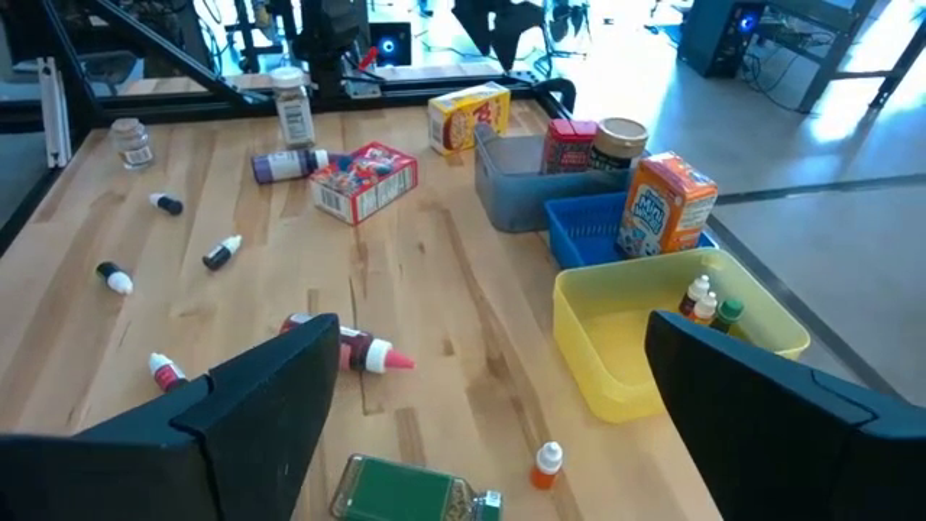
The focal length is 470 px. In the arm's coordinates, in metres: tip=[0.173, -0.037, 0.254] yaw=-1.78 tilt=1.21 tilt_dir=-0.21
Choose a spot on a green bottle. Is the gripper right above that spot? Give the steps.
Green bottle: pixel (404, 491)
Where the gripper would land: below the picture
Offset right in the picture ≈ -0.044 m
Offset up in the picture ≈ 0.055 m
Picture right, in the arm's axes = (cos(yaw), sin(yaw)) = (cos(-1.78), sin(-1.78)) = (-0.208, -0.978)
Picture up, in the arm's axes = (-sin(yaw), cos(yaw)) = (0.978, -0.208)
Move = offset right * picture right + offset up * picture up = -0.044 * (-0.208, -0.978) + 0.055 * (0.978, -0.208) = (0.063, 0.032) m
New position = tip + move = (0.173, -0.037) + (0.063, 0.032) = (0.236, -0.005) m
Distance to move = sqrt(0.063^2 + 0.032^2) = 0.071 m
Lined up (within 0.02 m)? 0.071 >= 0.02, so no
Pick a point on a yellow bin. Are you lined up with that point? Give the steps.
Yellow bin: pixel (614, 336)
Where the gripper would land: below the picture
Offset right in the picture ≈ 0.139 m
Offset up in the picture ≈ 0.220 m
Picture right, in the arm's axes = (cos(yaw), sin(yaw)) = (cos(-1.78), sin(-1.78)) = (-0.208, -0.978)
Picture up, in the arm's axes = (-sin(yaw), cos(yaw)) = (0.978, -0.208)
Move = offset right * picture right + offset up * picture up = 0.139 * (-0.208, -0.978) + 0.220 * (0.978, -0.208) = (0.186, -0.182) m
New position = tip + move = (0.173, -0.037) + (0.186, -0.182) = (0.359, -0.219) m
Distance to move = sqrt(0.186^2 + (-0.182)^2) = 0.260 m
Lined up (within 0.02 m)? 0.260 >= 0.02, so no
